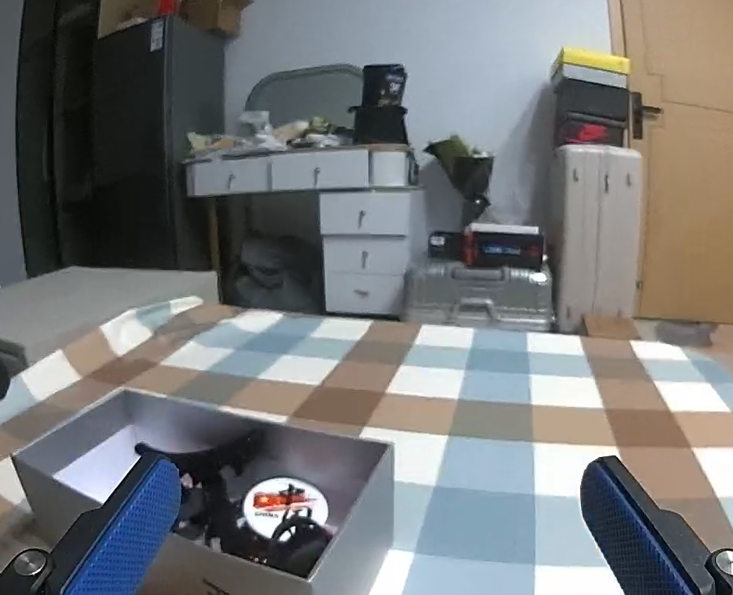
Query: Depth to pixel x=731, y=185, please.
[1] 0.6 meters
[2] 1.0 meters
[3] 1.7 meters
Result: 3
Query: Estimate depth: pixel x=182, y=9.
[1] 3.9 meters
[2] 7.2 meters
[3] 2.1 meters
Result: 3
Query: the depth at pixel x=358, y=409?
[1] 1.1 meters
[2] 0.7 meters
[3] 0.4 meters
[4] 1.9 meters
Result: 3
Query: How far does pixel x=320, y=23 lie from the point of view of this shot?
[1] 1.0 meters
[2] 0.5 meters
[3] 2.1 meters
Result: 3
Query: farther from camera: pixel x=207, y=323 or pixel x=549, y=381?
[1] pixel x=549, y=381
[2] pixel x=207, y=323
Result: 2
